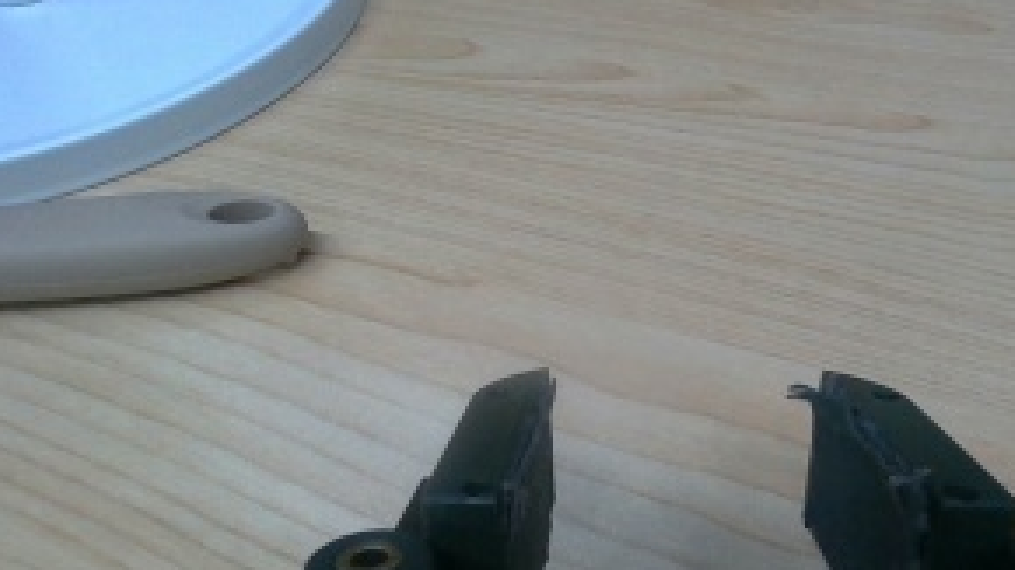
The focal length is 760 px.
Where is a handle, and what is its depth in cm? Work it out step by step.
Location: (71, 250)
Edges: (82, 202), (90, 296)
Span in pixels = sqrt((90 - 82)^2 + (296 - 202)^2) = 94 px
Real span ≈ 2.1 cm
Distance from the camera = focal length * real span / span in pixels = 760 * 2.1 / 94 = 17.0 cm
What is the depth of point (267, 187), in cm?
19.3
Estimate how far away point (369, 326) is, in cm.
16.1
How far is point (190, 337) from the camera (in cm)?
16.1
